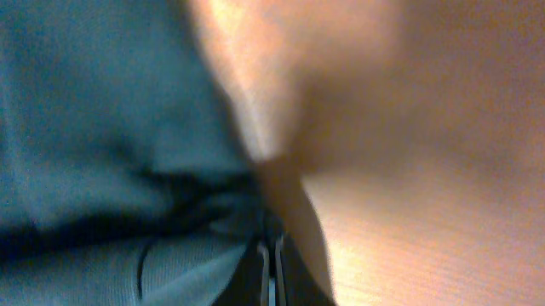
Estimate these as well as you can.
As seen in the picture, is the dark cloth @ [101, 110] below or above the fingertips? Above
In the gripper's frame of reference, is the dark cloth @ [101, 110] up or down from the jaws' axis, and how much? 1.5 inches up
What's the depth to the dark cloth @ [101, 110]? 4.7 inches
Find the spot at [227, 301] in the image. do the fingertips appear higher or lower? Higher
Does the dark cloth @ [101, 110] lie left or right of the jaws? Left
